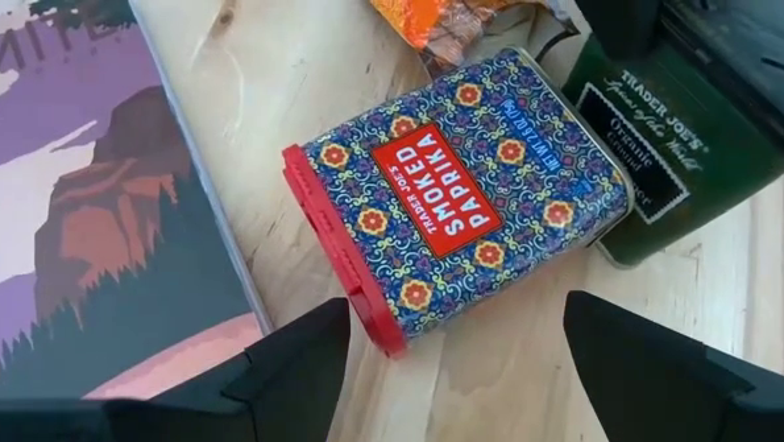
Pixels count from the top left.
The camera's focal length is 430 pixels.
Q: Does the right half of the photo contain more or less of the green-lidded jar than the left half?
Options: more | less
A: more
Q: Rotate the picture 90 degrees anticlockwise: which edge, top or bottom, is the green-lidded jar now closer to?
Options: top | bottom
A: top
